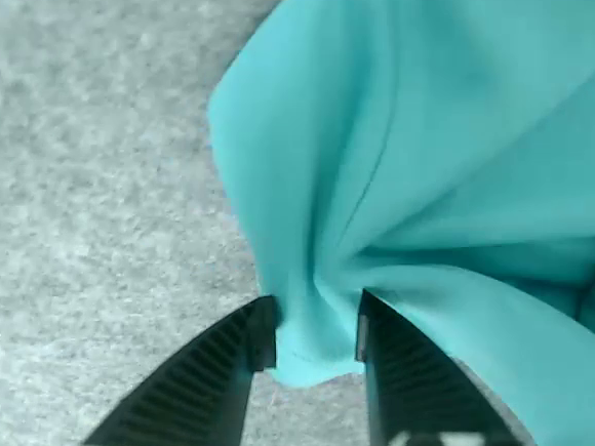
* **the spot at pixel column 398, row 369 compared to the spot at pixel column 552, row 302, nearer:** the spot at pixel column 398, row 369
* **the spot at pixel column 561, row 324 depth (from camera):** 13.3 cm
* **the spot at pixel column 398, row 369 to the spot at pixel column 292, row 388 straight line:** 8.9 cm
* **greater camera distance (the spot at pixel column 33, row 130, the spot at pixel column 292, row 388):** the spot at pixel column 292, row 388
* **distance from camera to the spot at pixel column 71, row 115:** 12.1 cm
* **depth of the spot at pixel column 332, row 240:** 13.2 cm
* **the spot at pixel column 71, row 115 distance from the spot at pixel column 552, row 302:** 14.6 cm
